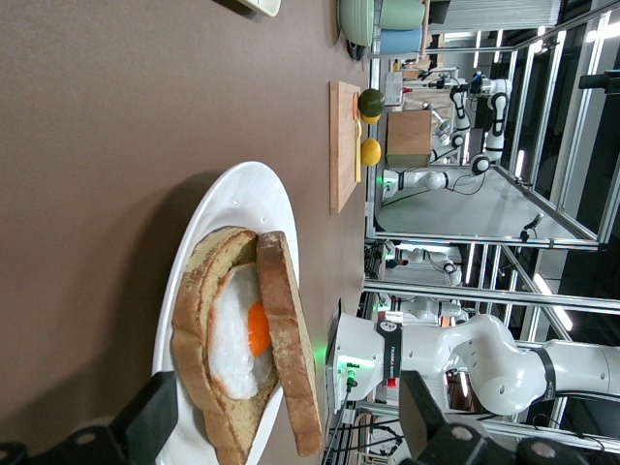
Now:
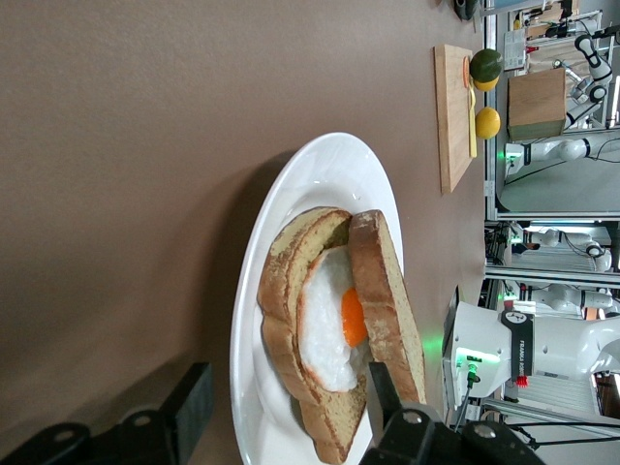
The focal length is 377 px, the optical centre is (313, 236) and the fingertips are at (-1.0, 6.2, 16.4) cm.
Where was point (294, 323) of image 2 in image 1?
[205, 335]
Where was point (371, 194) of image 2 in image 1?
[275, 216]
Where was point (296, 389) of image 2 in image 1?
[202, 400]
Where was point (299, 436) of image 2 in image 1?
[202, 445]
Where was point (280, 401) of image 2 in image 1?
[185, 413]
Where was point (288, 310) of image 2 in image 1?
[199, 324]
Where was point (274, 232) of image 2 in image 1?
[190, 250]
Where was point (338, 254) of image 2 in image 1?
[245, 271]
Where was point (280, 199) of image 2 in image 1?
[201, 223]
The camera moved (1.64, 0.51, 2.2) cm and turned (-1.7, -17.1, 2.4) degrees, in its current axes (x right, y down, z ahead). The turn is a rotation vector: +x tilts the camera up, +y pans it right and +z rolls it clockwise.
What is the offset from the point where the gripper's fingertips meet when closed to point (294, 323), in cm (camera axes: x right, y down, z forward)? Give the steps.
Same point in image 1: (205, 335)
Lens distortion: small
Corrected for the turn = (205, 335) rotated by (1.7, 17.1, -2.4) degrees = (324, 322)
Disparity in x = 324 - 294 = 30 px
Pixels from centre = 324 - 313 = 11 px
Depth = (focal length × move right - pixels from centre × move ahead) / disparity = (377 × 1.64 - 11 × 2.2) / 30 = (618.28 - 24.2) / 30 = 594.08 / 30 = 19.8 cm
Right of the camera = (x - centre x) × depth / focal length = (294 - 313) × 19.8 / 377 = -1.0 cm
Down from the camera = (y - centre y) × depth / focal length = (323 - 236) × 19.8 / 377 = 4.6 cm
From the fingertips = (right, down, depth) - fingertips = (-1.0, 4.6, 19.8) - (-1.0, 6.2, 16.4) = (0.0, -1.6, 3.4) cm
Is that point where the fingertips would close? no
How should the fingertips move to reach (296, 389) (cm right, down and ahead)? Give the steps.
Same point in image 1: (202, 400)
Lens distortion: small
Corrected for the turn = (202, 400) rotated by (1.7, 17.1, -2.4) degrees = (324, 383)
Disparity in x = 324 - 296 = 28 px
Pixels from centre = 324 - 313 = 11 px
Depth = (focal length × move right - pixels from centre × move ahead) / disparity = (377 × 1.64 - 11 × 2.2) / 28 = (618.28 - 24.2) / 28 = 594.08 / 28 = 21.2 cm
Right of the camera = (x - centre x) × depth / focal length = (296 - 313) × 21.2 / 377 = -1.0 cm
Down from the camera = (y - centre y) × depth / focal length = (389 - 236) × 21.2 / 377 = 8.6 cm
From the fingertips = (right, down, depth) - fingertips = (-1.0, 8.6, 21.2) - (-1.0, 6.2, 16.4) = (0.0, 2.4, 4.8) cm
Is that point where the fingertips would close? no
